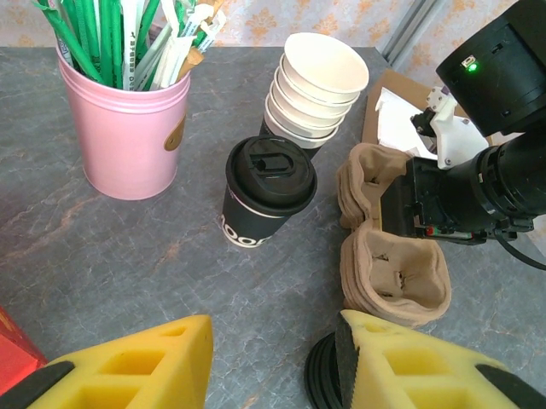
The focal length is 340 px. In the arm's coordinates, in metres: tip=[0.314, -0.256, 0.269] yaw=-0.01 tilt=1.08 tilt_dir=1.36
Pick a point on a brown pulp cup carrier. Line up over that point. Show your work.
Brown pulp cup carrier: at (394, 268)
Going straight down, the gripper lands at: (177, 398)
Error right in the picture ≈ 0.224 m
Error up in the picture ≈ 0.133 m
Picture right, in the arm's axes = (cos(yaw), sin(yaw)) = (cos(-0.01), sin(-0.01)) = (1.000, -0.010)
Picture up, in the arm's axes = (-sin(yaw), cos(yaw)) = (0.010, 1.000)
Move = error right * picture right + error up * picture up = 0.224 * (1.000, -0.010) + 0.133 * (0.010, 1.000) = (0.225, 0.131) m
Goal = tip + move = (0.314, -0.256) + (0.225, 0.131) = (0.539, -0.125) m
Distance to move = sqrt(0.225^2 + 0.131^2) = 0.260 m
Lined up before the move (within 0.02 m)? 0.260 >= 0.02, so no
